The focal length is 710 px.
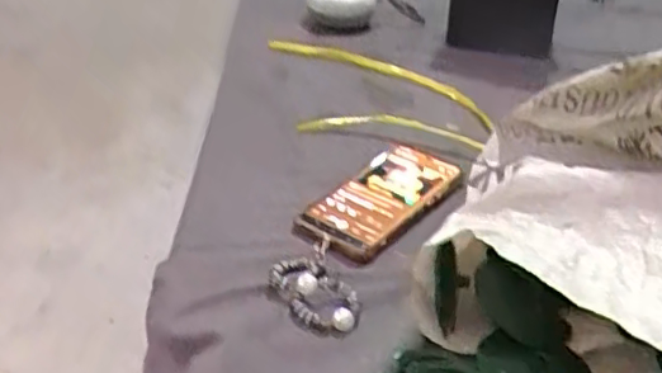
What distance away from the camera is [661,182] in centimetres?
46.4

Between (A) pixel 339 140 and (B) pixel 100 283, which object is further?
(B) pixel 100 283

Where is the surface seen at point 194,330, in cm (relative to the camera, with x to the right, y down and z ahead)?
(-9.4, 9.9, 48.7)

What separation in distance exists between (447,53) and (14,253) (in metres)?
1.160

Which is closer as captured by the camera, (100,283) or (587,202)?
(587,202)

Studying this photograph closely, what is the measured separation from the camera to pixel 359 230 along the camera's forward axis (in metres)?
0.573

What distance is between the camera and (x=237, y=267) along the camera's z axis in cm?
54.7

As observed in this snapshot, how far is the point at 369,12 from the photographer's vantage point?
35.86 inches

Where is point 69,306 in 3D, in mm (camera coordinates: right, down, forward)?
(-557, 255, 1499)

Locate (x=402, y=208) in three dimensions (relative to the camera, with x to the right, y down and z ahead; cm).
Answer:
(6.1, 1.9, 60.0)

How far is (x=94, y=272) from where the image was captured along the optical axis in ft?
4.976

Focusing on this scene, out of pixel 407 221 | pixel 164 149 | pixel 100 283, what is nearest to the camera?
pixel 407 221

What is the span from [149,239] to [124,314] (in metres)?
0.278

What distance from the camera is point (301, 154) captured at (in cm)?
68.6

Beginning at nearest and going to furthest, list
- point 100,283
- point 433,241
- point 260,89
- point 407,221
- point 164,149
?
point 433,241, point 407,221, point 260,89, point 100,283, point 164,149

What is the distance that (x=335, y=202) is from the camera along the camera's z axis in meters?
0.605

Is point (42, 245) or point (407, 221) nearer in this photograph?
point (407, 221)

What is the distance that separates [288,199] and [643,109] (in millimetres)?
303

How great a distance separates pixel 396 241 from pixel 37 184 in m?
1.385

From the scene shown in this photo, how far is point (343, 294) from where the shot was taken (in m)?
0.509

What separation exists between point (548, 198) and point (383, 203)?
160 mm

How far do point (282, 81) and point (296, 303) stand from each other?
34.6 cm

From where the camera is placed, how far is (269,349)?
48.2 cm
